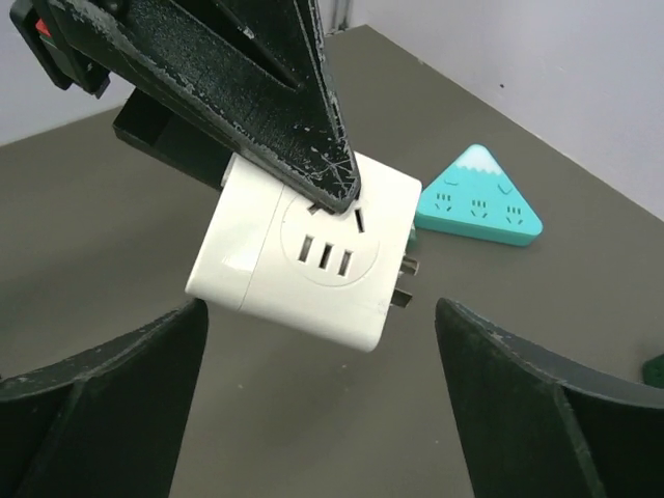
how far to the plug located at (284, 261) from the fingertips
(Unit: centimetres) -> The plug located at (284, 261) is 3.8 cm away.
